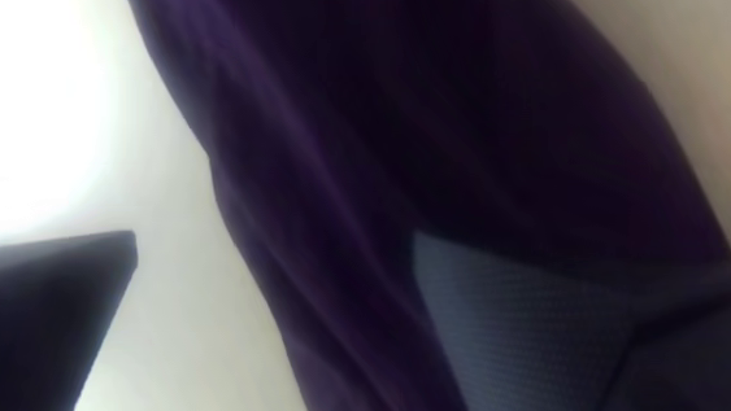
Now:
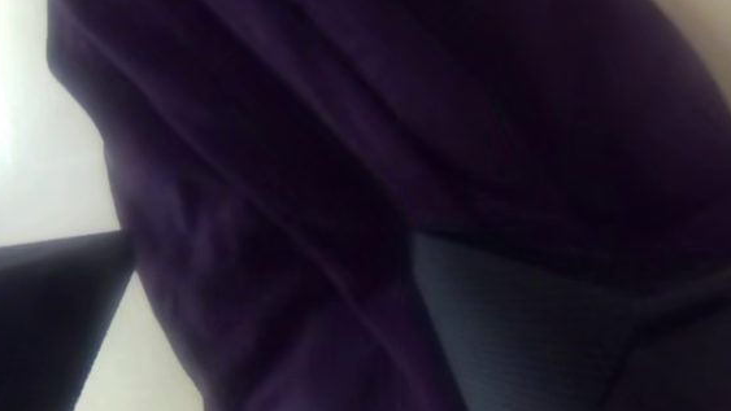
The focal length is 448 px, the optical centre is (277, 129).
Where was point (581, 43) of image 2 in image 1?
[634, 195]
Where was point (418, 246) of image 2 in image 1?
on the gripper
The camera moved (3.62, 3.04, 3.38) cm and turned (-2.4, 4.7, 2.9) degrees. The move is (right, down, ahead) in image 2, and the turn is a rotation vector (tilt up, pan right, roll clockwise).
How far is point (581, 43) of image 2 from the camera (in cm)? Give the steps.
Match in image 1: (634, 195)
Lens distortion: too large to triangulate
Depth ≈ 8.4 cm
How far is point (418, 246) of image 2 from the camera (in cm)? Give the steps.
Match in image 1: it moves with the camera, so can't triangulate
Depth ≈ 9.6 cm
